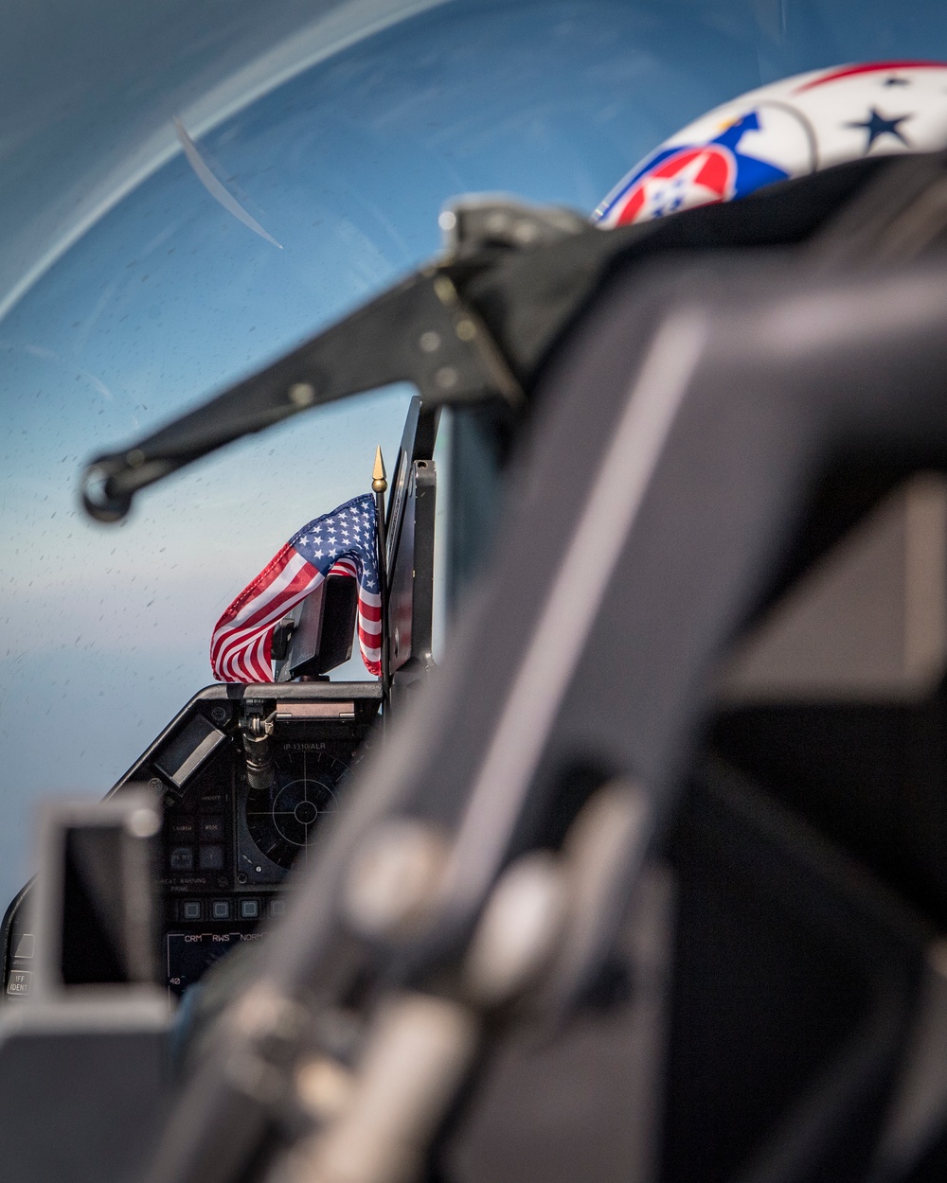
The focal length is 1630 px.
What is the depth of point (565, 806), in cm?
38.1
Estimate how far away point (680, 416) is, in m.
0.383
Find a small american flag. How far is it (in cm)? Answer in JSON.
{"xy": [294, 586], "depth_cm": 102.9}
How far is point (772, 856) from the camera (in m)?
0.421
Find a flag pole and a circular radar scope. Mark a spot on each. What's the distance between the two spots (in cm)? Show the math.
Flag pole: at (382, 567), depth ≈ 94.3 cm
Circular radar scope: at (294, 807), depth ≈ 93.0 cm
Difference in the image plane ≈ 14.6 cm
Depth difference = 94.3 − 93.0 = 1.3 cm
Straight-line distance = √(difference in the image plane² + depth difference²) = √(14.6² + 1.3²) = 14.7 cm
